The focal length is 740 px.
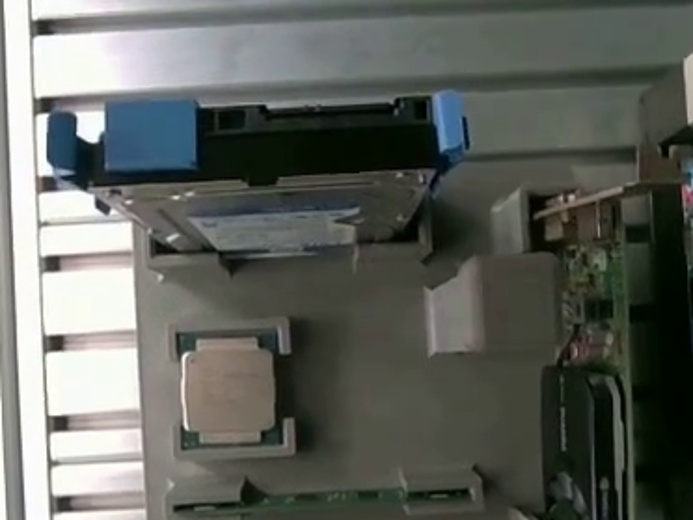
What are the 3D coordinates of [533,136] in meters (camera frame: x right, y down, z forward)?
(0.094, -0.061, 0.377)

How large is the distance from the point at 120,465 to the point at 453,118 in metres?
0.247

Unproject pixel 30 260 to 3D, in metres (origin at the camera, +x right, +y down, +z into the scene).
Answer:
(-0.158, 0.000, 0.364)

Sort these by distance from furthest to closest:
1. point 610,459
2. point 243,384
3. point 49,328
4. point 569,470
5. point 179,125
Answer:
point 49,328 > point 243,384 > point 569,470 > point 610,459 > point 179,125

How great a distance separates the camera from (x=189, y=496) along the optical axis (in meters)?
0.321

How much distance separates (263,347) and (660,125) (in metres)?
0.211

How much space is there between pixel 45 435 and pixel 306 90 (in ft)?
0.708

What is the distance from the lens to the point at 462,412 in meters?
0.352

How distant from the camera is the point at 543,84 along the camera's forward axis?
1.252 ft

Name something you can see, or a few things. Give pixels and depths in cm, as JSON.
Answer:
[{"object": "holder", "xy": [349, 375], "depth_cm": 35.3}, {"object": "ram sticks", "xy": [330, 502], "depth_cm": 33.3}]

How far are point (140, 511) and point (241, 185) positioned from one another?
0.209 metres

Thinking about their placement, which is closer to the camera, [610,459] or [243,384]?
[610,459]

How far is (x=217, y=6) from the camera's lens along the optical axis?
383mm

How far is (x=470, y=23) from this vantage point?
0.385 meters

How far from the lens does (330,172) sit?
214 millimetres

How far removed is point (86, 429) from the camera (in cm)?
35.6

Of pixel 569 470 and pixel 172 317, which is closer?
pixel 569 470

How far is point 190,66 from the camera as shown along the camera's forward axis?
378mm
